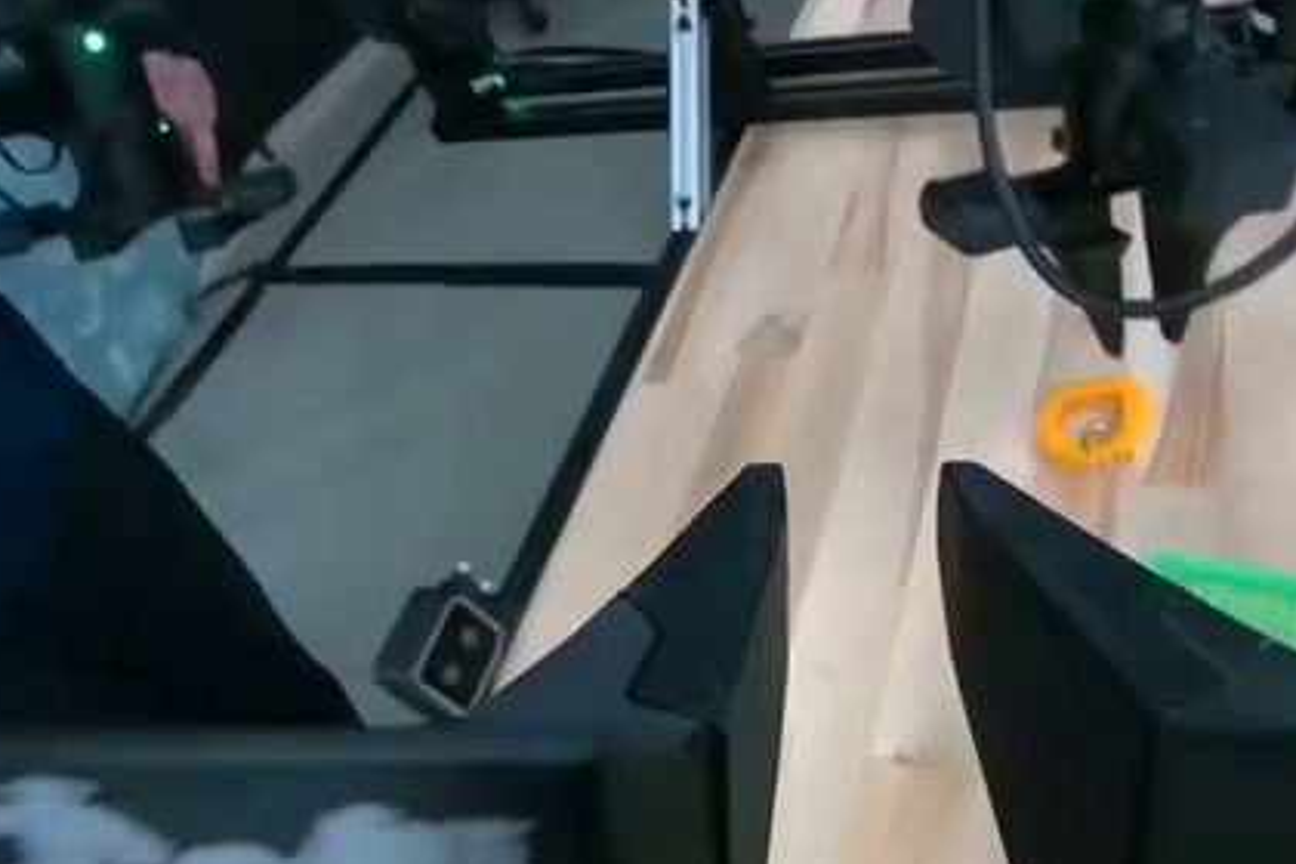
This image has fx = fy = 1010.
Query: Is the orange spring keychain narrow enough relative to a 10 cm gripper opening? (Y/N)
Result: Y
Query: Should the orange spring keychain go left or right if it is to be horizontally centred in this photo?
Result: left
